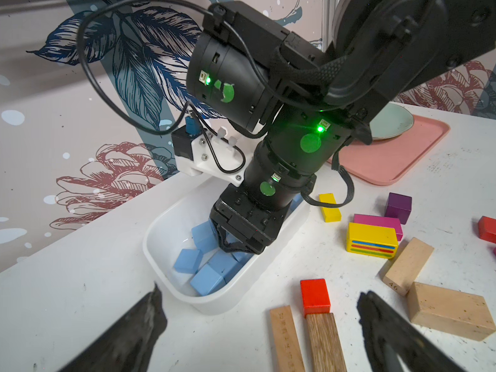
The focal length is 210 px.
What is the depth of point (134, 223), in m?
0.40
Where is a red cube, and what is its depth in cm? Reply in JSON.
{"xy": [314, 296], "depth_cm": 23.3}
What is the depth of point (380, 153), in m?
0.44
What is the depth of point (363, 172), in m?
0.41
